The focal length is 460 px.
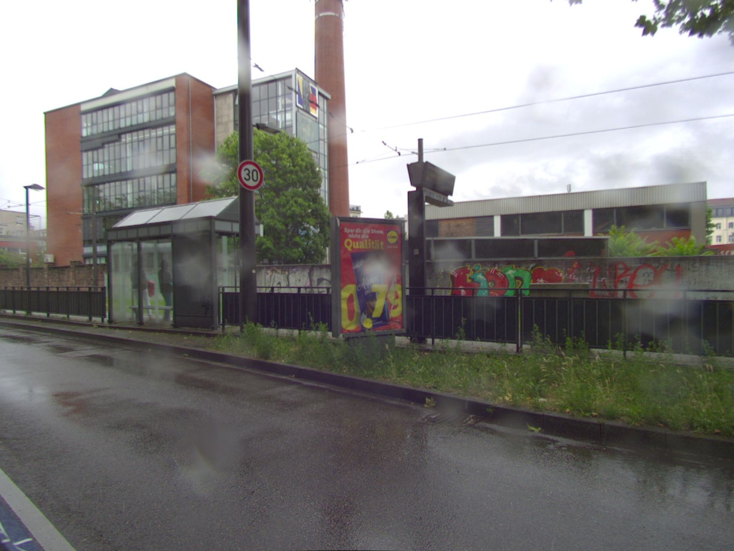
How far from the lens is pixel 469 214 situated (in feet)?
77.9

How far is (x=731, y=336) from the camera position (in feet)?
20.0

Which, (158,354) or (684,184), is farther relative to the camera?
(684,184)

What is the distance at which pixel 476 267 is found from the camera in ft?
56.2

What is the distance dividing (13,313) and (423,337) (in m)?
16.0

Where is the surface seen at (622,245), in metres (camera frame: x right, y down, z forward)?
(9.11, -1.02, 16.75)

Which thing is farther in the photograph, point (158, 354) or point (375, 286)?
point (158, 354)

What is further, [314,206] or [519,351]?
[314,206]

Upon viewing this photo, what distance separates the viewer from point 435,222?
24.6 meters

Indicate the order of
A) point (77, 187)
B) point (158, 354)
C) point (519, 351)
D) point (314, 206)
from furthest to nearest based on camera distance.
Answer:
point (77, 187)
point (314, 206)
point (158, 354)
point (519, 351)

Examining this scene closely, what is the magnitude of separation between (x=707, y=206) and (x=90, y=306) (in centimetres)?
2364

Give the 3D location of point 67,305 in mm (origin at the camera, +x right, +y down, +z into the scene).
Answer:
(-9206, 891, 13705)

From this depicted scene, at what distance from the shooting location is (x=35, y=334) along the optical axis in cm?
1290

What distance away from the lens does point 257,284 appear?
22026 mm

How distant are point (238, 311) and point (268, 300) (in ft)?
2.48

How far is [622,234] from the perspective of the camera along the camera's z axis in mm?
17580

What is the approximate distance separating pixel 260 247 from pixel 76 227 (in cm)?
2386

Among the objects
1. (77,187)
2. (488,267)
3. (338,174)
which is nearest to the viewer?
(338,174)

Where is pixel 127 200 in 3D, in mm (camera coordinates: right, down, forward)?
(-21513, -6538, 40184)

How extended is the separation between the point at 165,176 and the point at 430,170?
37793 millimetres

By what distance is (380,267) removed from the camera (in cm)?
748

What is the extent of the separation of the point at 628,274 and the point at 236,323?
13.2 metres

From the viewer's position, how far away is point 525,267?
16.6 metres
